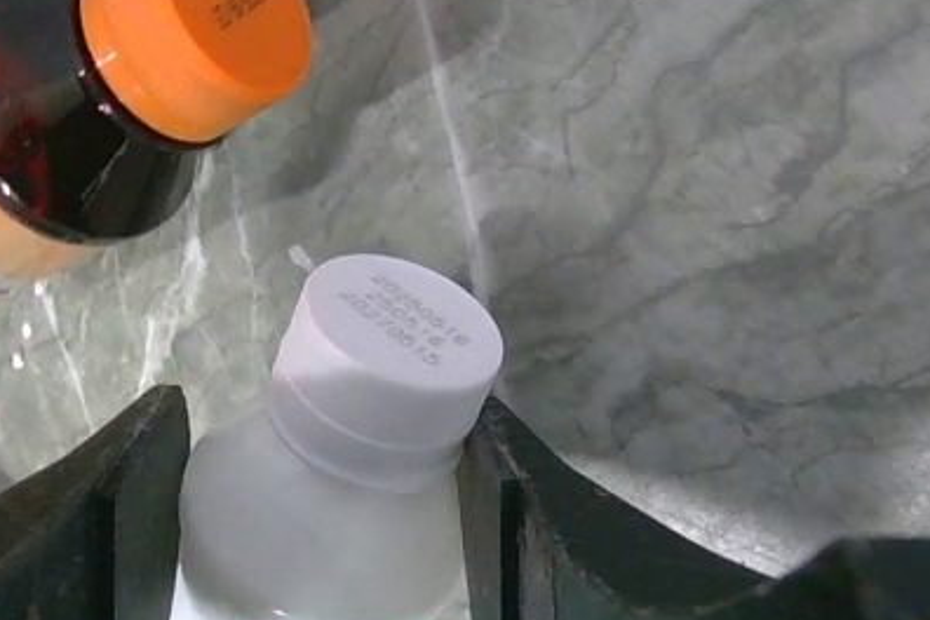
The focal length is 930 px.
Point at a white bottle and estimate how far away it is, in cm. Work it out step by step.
Location: (318, 503)
Edge pixels: (182, 518), (458, 571)
Size in pixels = √((458 - 182)² + (571 - 518)²) = 281 px
Real size ≈ 4.1 cm
Distance from the camera = focal length · real size / size in pixels = 930 · 4.1 / 281 = 13.6 cm
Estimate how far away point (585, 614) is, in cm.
6.7
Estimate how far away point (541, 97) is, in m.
0.13
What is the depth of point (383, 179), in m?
0.15
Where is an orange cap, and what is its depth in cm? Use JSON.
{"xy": [193, 10], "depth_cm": 11.4}
